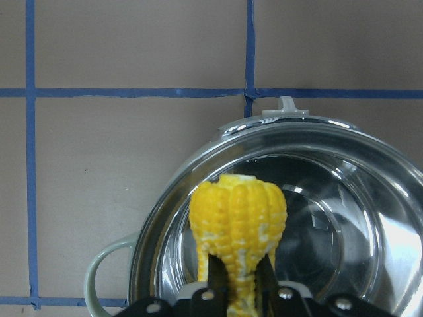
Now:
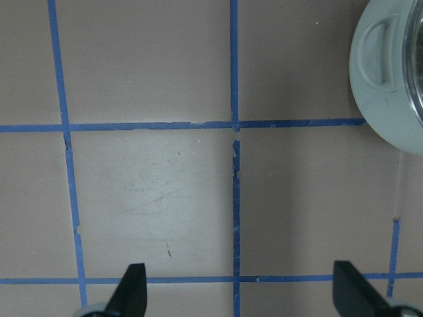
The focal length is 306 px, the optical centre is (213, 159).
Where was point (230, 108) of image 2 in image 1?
[29, 281]
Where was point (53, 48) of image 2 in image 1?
out of view
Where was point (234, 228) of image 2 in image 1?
out of view
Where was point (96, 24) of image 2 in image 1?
out of view
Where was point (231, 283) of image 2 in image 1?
out of view
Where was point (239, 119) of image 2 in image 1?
[40, 294]
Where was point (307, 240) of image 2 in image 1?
out of view
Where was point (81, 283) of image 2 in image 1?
out of view
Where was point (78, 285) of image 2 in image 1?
out of view
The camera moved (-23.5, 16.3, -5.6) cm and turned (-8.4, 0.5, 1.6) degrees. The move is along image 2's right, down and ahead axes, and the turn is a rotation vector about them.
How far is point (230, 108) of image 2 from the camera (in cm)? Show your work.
In image 1: (29, 281)
Lens distortion: small
With the camera's turn undone = (29, 281) rotated by (8.4, -0.5, -1.6) degrees = (37, 237)
Parallax in x = 37 − 230 = -193 px
Pixels from centre = 37 − 213 = -176 px
Depth = (focal length × move right − pixels from centre × move ahead) ÷ parallax = (306 × (-23.5) − (-176) × (-5.6)) ÷ (-193) = (-7191 − 985.6) ÷ (-193) = -8176.6 ÷ (-193) = 42.4 cm
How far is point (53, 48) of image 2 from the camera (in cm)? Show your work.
In image 1: out of view, so can't triangulate
Depth by eye ≈ 40.8 cm
